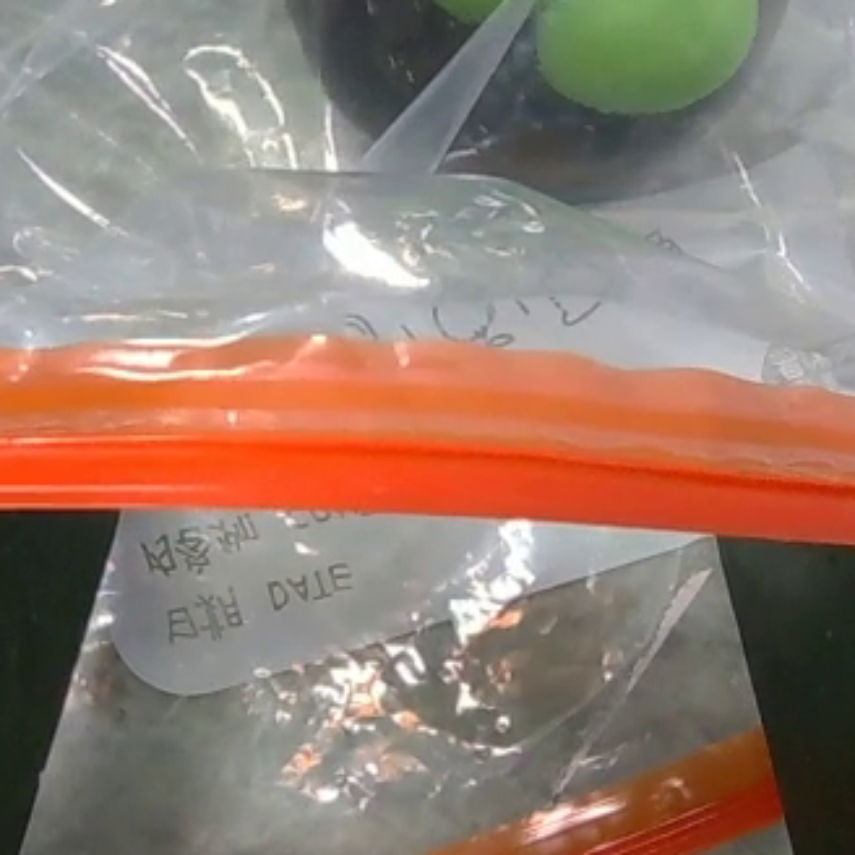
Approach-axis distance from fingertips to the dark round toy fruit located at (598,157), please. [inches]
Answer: 1.5 in
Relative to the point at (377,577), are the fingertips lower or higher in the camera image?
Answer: higher
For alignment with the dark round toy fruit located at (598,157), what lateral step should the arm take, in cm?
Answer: 2.8 cm right
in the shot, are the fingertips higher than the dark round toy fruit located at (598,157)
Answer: no
